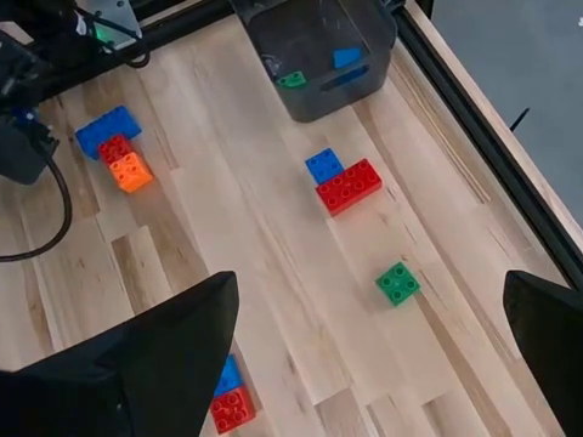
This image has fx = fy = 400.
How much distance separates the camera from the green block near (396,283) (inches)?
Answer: I'd say 15.0 in.
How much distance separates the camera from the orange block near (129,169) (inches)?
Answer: I'd say 17.3 in.
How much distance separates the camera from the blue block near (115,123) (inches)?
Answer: I'd say 17.9 in.
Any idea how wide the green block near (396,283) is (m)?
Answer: About 0.032 m, judging by the image.
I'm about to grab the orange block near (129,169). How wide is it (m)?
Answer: 0.035 m wide.
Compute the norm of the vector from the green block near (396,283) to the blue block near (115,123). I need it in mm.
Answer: They're about 366 mm apart.
